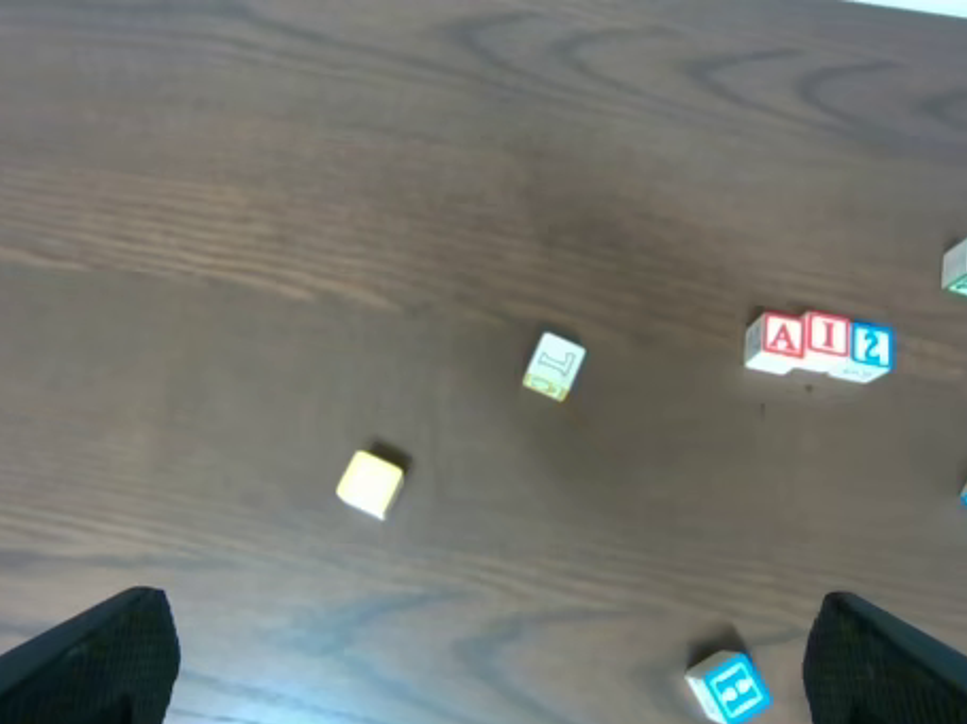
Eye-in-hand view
Q1. From the camera's view, compared with the white-blue block at pixel (727, 686), is the pale block at pixel (368, 485) right or left?
A1. left

Q2. Would a finger opening of 0.05 m be too small for the pale block at pixel (368, 485)? Answer yes or no.
A2. No

Q3. quick one: in the image, would the red-lettered block at pixel (774, 336) go down or up to get to the pale block at pixel (368, 485)?
A3. down

Q4. From the camera's view, does the red-lettered block at pixel (774, 336) sit to the right or to the left of the pale block at pixel (368, 485)?
A4. right

Q5. Does the white-blue block at pixel (727, 686) have a width smaller than 0.091 m? Answer yes or no.
A5. Yes

Q6. On the screen, to get to the pale block at pixel (368, 485), which vertical direction does the white-blue block at pixel (727, 686) need to take?
A6. up

